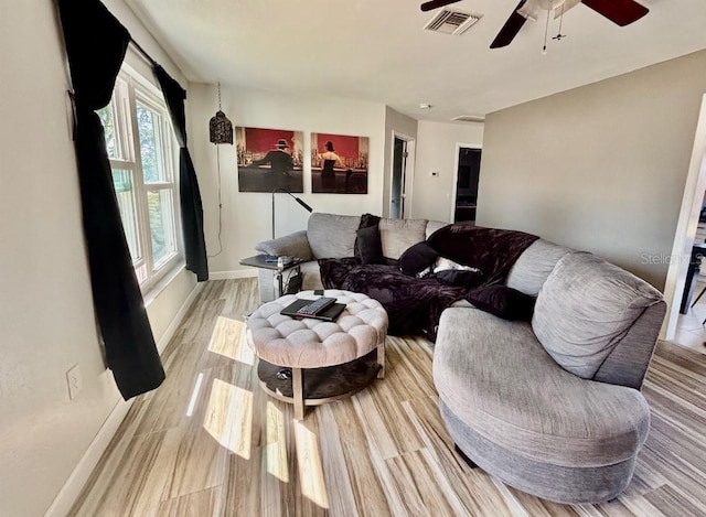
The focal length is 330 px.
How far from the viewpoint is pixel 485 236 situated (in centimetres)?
288

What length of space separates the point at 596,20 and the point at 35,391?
11.8 feet

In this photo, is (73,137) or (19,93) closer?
(19,93)

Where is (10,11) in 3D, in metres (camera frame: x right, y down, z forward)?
(-1.17, -0.85, 1.13)

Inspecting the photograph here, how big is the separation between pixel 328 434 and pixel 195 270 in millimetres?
2416

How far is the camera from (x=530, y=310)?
2062 mm

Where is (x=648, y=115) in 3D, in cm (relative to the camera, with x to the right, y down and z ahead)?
(267, -130, 297)

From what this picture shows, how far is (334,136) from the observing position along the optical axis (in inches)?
177

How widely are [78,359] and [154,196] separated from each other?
6.17ft

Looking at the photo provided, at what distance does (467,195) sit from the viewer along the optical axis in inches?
291

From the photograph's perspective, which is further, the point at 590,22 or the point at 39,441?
the point at 590,22

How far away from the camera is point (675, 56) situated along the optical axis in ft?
9.01

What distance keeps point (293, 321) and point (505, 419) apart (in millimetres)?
1212

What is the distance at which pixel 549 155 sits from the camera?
156 inches

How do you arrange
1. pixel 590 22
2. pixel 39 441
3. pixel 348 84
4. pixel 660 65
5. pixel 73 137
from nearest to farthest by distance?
pixel 39 441 < pixel 73 137 < pixel 590 22 < pixel 660 65 < pixel 348 84

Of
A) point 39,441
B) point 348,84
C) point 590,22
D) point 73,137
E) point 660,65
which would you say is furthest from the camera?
point 348,84

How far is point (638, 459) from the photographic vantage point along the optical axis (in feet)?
5.21

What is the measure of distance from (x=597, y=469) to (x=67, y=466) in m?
2.08

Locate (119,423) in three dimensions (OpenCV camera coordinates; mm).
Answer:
(-1234, 875, 1736)

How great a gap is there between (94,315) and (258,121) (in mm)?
3271

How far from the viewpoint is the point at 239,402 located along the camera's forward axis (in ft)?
6.32

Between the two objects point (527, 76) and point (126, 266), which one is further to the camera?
point (527, 76)

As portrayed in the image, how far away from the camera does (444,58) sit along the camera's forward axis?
116 inches
